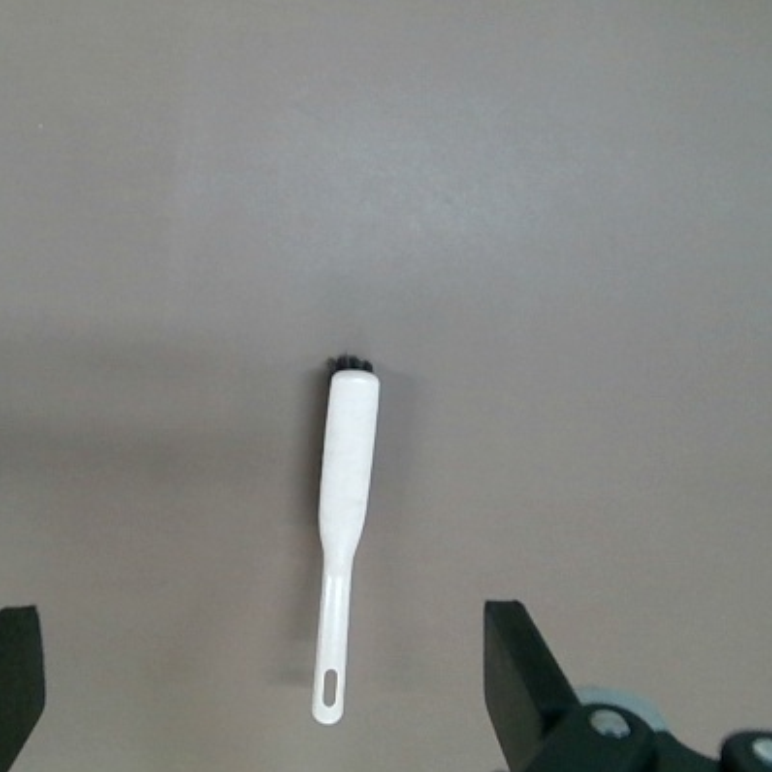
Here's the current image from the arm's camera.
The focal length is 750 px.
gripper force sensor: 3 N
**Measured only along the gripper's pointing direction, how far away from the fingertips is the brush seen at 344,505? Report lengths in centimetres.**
42.0 centimetres from the fingertips.

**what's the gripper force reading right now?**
3 N

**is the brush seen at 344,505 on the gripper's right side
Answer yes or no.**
Yes.

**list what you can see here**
a white brush with black bristles, a plain grey surface, and parts of a black gripper.

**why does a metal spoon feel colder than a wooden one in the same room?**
metal conducts heat away from your hand faster than wood does.

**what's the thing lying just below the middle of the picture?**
a white brush with dark bristles

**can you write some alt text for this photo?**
a white-handled brush lies on a plain grey surface between two black gripper fingers.

